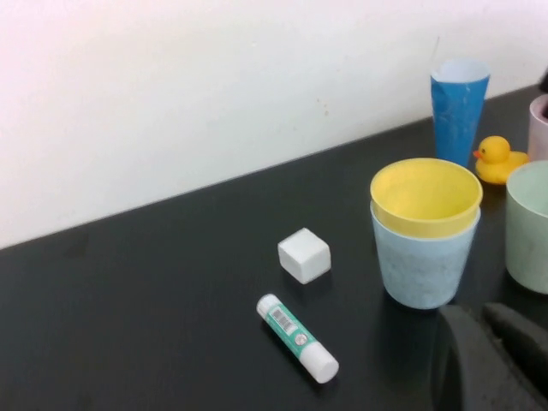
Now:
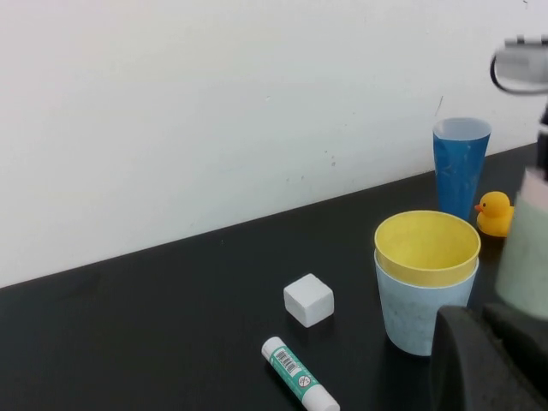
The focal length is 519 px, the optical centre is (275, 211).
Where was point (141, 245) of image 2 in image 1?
[130, 205]
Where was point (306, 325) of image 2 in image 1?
[303, 282]
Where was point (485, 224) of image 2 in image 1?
[484, 171]
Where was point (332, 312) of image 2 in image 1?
[329, 267]
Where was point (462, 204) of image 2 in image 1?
[461, 150]
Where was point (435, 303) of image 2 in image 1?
[434, 255]
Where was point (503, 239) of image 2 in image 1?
[503, 187]
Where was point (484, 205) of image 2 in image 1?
[483, 150]
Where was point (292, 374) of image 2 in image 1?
[288, 333]
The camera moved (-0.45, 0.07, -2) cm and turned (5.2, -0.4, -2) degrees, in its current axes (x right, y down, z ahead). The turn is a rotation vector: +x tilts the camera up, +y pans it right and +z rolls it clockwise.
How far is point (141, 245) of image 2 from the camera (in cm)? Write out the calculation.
Same point in image 1: (130, 205)
Lens distortion: small
Without the rotation = (130, 205) rotated by (-5.2, 0.4, 2) degrees = (133, 247)
Parallax in x = 133 − 141 = -8 px, too small to triangulate
Depth by eye ≈ 63.0 cm
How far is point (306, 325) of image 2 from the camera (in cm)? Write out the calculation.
Same point in image 1: (303, 282)
Lens distortion: small
Without the rotation = (303, 282) rotated by (-5.2, 0.4, 2) degrees = (304, 332)
Parallax in y = 332 − 325 = 7 px, too small to triangulate
Depth by eye ≈ 48.8 cm
